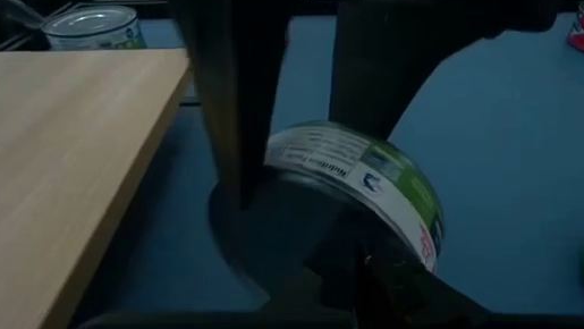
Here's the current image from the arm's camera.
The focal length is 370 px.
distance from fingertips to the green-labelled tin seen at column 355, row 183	1.8 centimeters
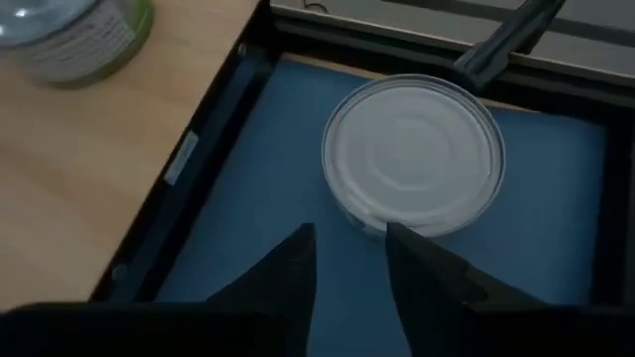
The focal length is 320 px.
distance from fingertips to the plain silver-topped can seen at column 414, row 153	6.0 centimeters
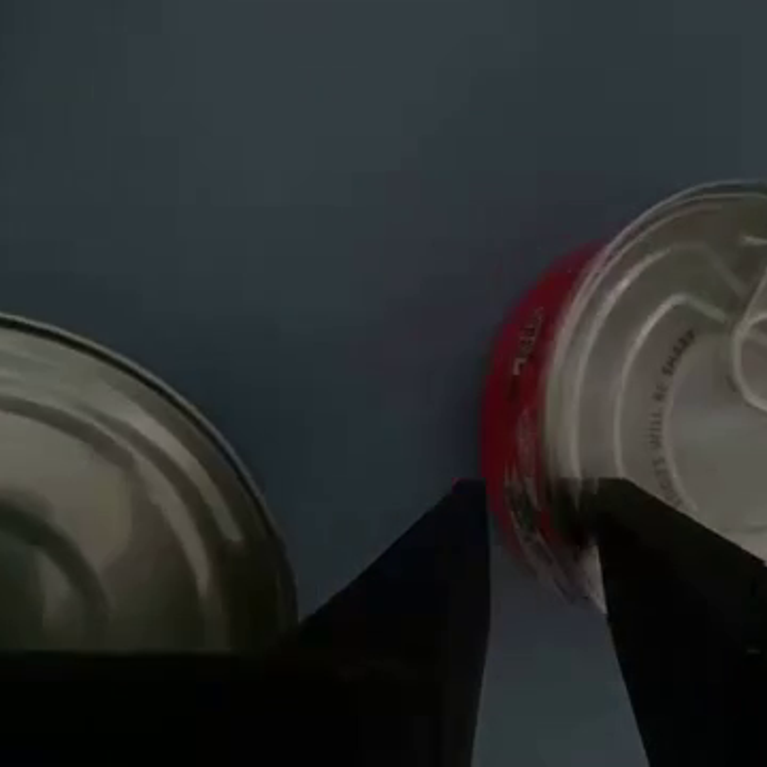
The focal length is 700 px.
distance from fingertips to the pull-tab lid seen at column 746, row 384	3.9 centimeters
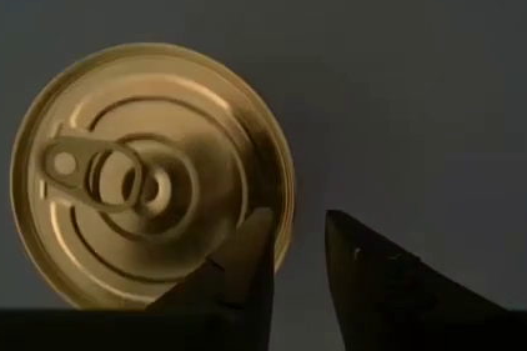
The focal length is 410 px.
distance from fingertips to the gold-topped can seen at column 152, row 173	4.8 centimeters
